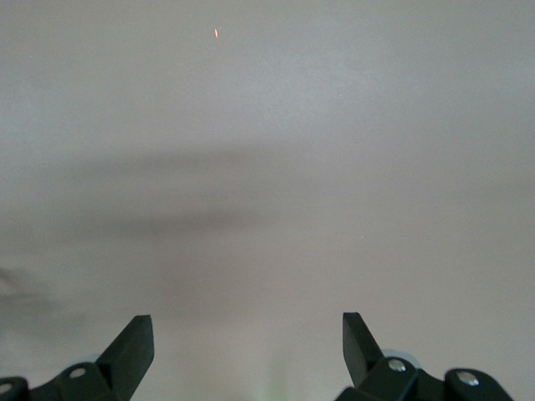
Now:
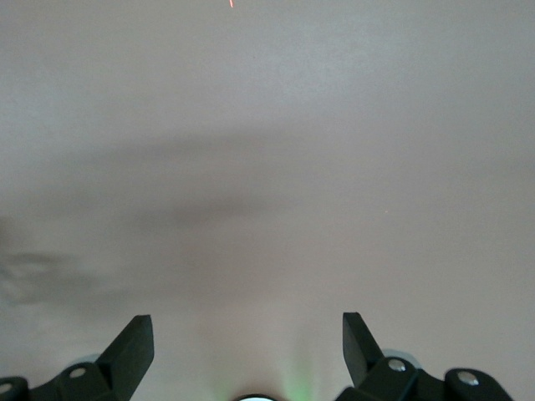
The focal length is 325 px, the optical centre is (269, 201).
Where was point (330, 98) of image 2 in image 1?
[309, 126]
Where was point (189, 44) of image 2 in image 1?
[174, 70]
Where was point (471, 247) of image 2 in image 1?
[444, 274]
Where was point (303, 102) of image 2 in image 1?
[283, 129]
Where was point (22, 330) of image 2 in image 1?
out of view
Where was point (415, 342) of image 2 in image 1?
hidden
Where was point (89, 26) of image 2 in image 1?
[76, 48]
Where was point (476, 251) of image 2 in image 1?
[450, 278]
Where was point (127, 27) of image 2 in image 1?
[114, 50]
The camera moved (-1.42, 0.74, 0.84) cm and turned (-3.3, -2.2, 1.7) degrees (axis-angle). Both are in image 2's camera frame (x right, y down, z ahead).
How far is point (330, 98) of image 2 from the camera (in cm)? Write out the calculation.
Same point in image 1: (309, 126)
Lens distortion: small
Corrected for the turn = (309, 126) rotated by (3.3, 2.2, -1.7) degrees = (320, 104)
Shift in x = 320 - 330 = -10 px
Pixels from centre = 320 - 269 = 51 px
Depth = (focal length · move right - pixels from centre · move ahead) / shift = (325 · (-1.42) - 51 · 0.84) / (-10) = (-461.5 - 42.84) / (-10) = -504.34 / (-10) = 50.4 cm
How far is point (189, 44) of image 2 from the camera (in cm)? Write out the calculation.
Same point in image 1: (174, 70)
Lens distortion: small
Corrected for the turn = (174, 70) rotated by (3.3, 2.2, -1.7) degrees = (181, 52)
Shift in x = 181 - 189 = -8 px, too small to triangulate
Depth ≈ 48.0 cm
